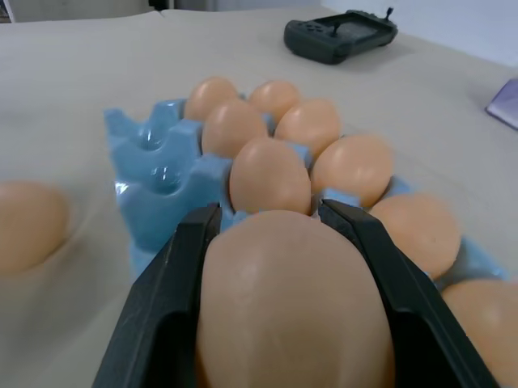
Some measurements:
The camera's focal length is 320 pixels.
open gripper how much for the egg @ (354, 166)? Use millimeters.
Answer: Around 38 millimeters.
